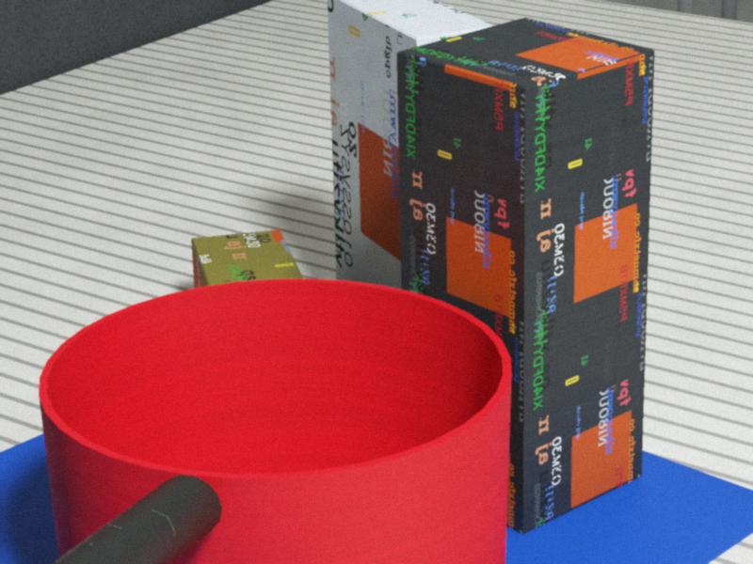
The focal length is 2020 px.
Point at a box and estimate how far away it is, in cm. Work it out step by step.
Pixel: (538, 237)
Endpoints: (511, 528), (526, 18)
Apparent span = √((526 - 511)² + (528 - 18)²) = 510 px
True span ≈ 20.5 cm
Depth = focal length · true span / apparent span = 2020 · 20.5 / 510 = 81.2 cm
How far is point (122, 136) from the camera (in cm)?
129.2
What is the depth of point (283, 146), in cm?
126.7
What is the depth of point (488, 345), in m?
0.752
